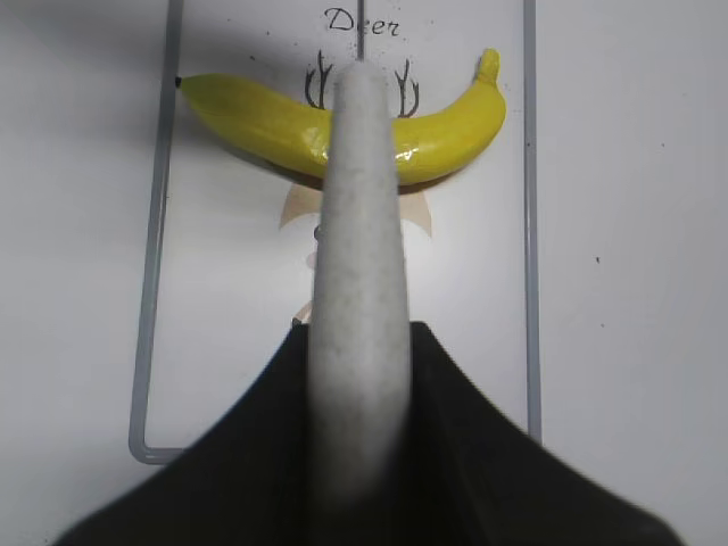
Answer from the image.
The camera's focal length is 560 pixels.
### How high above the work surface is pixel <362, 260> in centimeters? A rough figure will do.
22

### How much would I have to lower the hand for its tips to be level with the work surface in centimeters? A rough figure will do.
20

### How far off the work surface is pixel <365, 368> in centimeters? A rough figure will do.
23

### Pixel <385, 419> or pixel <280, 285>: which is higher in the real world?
pixel <385, 419>

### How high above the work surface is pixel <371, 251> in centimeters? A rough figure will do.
22

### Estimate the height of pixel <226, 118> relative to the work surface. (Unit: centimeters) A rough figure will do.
3

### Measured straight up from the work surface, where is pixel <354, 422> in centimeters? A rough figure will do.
23

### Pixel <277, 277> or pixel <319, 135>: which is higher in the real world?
pixel <319, 135>

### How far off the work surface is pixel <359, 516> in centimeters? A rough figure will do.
23

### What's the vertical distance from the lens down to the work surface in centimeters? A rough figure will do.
32

